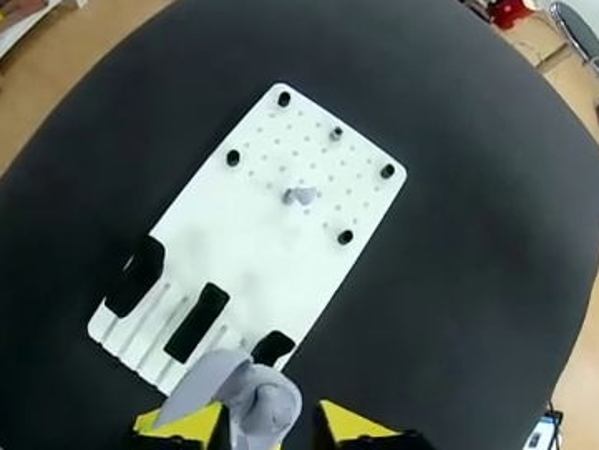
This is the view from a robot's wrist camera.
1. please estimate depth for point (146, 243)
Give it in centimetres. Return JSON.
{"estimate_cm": 24.5}
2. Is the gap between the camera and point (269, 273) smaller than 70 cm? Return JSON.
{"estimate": true}
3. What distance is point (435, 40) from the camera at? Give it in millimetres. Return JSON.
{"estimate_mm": 406}
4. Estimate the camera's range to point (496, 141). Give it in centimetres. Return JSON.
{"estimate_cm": 38.3}
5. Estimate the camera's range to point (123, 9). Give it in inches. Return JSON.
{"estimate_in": 46.3}
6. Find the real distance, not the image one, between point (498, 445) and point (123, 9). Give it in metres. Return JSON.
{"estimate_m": 1.789}
